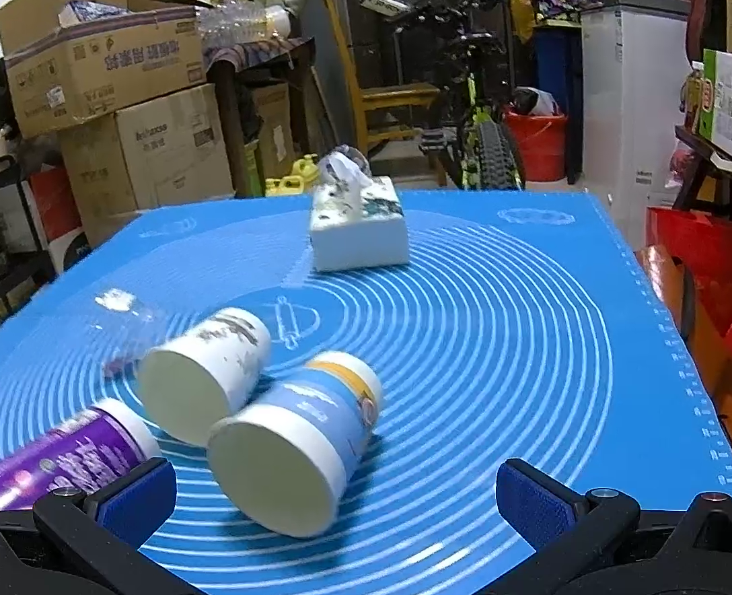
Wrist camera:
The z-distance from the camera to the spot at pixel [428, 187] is 2.23 metres.
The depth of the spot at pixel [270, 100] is 1.73 metres.
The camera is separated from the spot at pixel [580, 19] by 1.67 metres.
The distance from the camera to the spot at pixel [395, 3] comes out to 1.41 metres.
